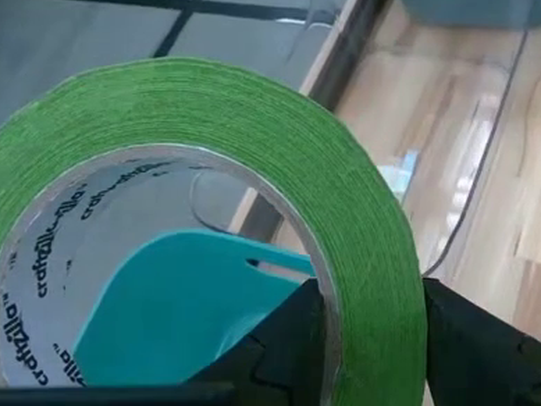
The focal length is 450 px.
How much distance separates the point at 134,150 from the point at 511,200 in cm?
29.3

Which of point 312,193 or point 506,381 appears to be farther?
point 312,193

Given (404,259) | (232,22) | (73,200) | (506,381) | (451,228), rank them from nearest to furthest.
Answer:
(506,381), (404,259), (73,200), (451,228), (232,22)

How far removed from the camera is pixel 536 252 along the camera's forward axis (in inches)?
11.41

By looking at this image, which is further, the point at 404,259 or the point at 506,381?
the point at 404,259

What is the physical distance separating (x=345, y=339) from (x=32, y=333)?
81 millimetres

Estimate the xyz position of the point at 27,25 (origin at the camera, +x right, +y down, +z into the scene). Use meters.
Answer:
(-1.207, -0.890, 2.484)

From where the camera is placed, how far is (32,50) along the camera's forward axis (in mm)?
2355

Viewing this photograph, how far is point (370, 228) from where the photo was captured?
3.78 inches

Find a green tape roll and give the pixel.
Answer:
[187, 230]

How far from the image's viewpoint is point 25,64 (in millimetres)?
2326

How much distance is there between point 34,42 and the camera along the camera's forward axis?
2.39 m

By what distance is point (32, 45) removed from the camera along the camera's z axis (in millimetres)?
2382

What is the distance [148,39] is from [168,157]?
2.10 meters

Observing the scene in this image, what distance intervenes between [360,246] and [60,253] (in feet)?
0.27

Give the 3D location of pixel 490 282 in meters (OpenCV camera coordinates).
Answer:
(0.153, 0.056, 0.294)

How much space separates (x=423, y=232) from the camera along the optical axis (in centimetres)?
33.0

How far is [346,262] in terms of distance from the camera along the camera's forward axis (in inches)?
3.78
